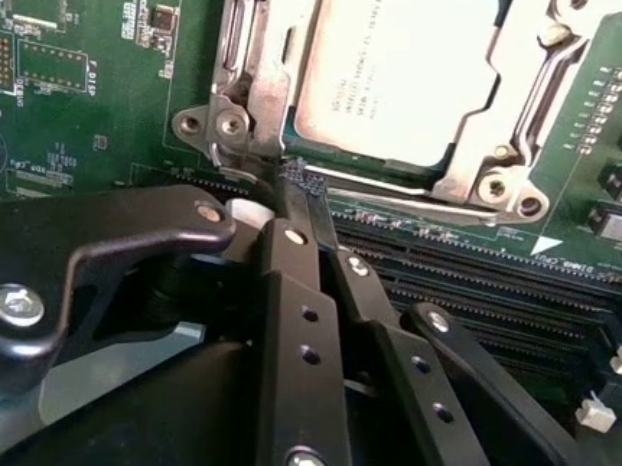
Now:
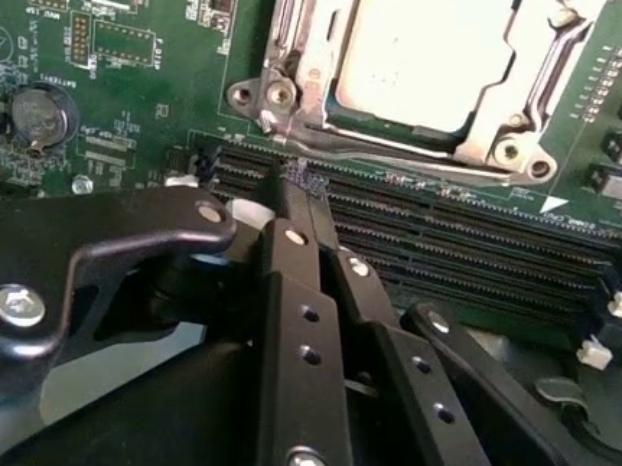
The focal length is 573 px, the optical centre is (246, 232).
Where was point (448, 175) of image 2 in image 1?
[426, 213]
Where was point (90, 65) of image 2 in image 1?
[16, 91]
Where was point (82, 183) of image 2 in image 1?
hidden
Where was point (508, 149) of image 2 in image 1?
[494, 184]
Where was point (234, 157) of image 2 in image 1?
hidden
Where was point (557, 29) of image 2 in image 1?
[548, 48]
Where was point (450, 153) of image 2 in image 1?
[428, 190]
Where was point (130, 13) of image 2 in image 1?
[58, 32]
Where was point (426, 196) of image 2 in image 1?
[402, 238]
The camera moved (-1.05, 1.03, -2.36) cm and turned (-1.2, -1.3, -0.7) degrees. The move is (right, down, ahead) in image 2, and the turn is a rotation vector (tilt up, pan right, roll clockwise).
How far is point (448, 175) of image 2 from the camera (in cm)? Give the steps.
In image 1: (426, 213)
Lens distortion: small
Without the rotation = (426, 213) rotated by (1.2, 1.3, 0.7) degrees = (441, 203)
Disparity in y = 203 − 175 = 28 px
Pixels from centre = 203 − 232 = -29 px
Depth = (focal length × move down − pixels from centre × move ahead) ÷ disparity = (573 × 1.03 − (-29) × (-2.36)) ÷ 28 = (590.19 − 68.44) ÷ 28 = 521.75 ÷ 28 = 18.6 cm
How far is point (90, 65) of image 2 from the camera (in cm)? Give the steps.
In image 1: (16, 91)
Lens distortion: small
Without the rotation = (16, 91) rotated by (1.2, 1.3, 0.7) degrees = (32, 77)
Disparity in x = 32 − 90 = -58 px
Pixels from centre = 32 − 246 = -214 px
Depth = (focal length × move right − pixels from centre × move ahead) ÷ disparity = (573 × (-1.05) − (-214) × (-2.36)) ÷ (-58) = (-601.65 − 505.04) ÷ (-58) = -1106.69 ÷ (-58) = 19.1 cm
